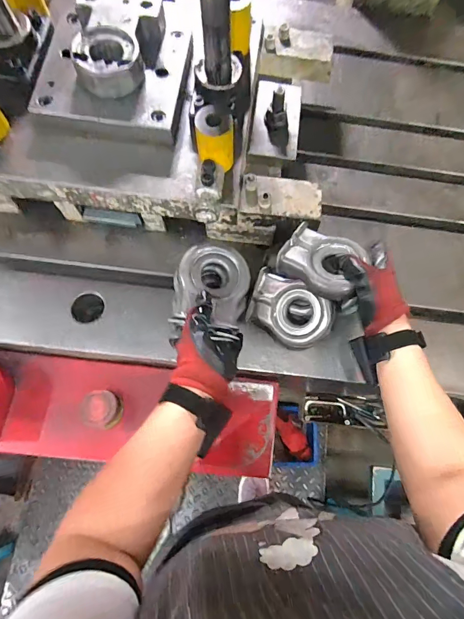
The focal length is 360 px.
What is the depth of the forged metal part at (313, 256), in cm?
51.6
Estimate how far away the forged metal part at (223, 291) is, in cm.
49.6
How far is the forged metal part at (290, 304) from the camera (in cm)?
54.7
